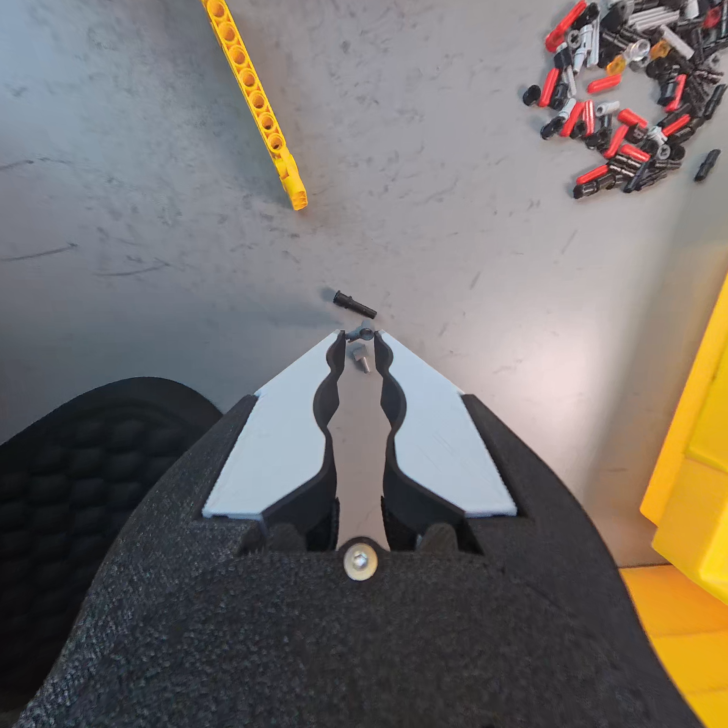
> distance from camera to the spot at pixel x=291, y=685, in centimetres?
3.9 cm
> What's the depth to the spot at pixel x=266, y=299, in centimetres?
16.1 cm
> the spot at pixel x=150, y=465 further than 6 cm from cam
yes
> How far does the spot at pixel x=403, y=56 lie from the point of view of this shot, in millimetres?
147 mm
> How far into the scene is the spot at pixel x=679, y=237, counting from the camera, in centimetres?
18.3 cm
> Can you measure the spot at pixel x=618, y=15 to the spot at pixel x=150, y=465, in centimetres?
31.6 cm
